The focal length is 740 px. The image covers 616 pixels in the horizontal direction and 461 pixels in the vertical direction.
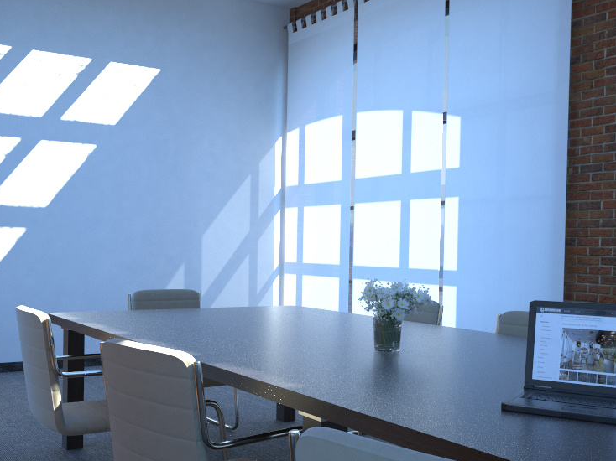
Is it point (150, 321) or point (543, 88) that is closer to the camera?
point (150, 321)

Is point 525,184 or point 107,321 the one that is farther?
point 525,184

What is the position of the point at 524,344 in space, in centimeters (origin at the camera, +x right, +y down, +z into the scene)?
(99, 53, 343)

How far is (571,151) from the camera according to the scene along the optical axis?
554cm

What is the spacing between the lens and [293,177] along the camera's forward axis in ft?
27.7

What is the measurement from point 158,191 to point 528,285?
12.9ft

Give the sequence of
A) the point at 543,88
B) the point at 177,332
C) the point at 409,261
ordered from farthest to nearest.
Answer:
the point at 409,261, the point at 543,88, the point at 177,332

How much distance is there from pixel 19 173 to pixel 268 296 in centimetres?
305

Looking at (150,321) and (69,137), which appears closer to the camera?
(150,321)

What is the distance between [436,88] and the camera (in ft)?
21.7

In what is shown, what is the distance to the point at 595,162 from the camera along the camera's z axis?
17.6 ft

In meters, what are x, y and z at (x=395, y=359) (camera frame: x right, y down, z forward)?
(0.34, 0.50, 2.89)

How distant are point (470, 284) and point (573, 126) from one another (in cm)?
150

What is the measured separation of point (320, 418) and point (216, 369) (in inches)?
21.3

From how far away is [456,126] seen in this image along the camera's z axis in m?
6.39

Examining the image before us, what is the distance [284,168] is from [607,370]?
6.73 m

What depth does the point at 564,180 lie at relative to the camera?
5.49 meters

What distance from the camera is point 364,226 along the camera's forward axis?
7362 millimetres

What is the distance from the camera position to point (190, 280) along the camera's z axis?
798 centimetres

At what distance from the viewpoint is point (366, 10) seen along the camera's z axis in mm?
7449

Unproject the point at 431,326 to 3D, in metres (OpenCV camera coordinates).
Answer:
(0.69, 0.54, 4.17)

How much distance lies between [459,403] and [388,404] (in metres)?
0.21

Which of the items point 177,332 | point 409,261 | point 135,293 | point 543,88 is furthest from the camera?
point 409,261
